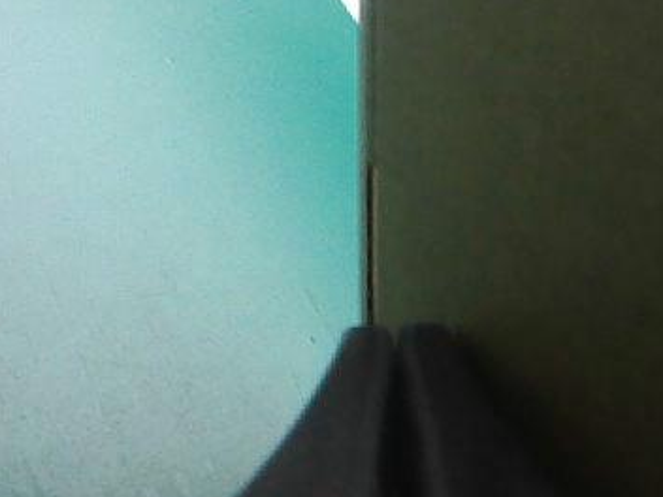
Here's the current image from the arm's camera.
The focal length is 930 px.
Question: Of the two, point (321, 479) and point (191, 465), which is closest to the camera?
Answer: point (321, 479)

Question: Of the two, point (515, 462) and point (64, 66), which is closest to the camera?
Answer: point (515, 462)

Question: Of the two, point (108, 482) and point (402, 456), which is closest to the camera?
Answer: point (402, 456)

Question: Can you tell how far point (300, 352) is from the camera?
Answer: 626 mm

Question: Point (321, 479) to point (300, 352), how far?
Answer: 545 mm

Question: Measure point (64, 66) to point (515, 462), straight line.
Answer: 586 mm

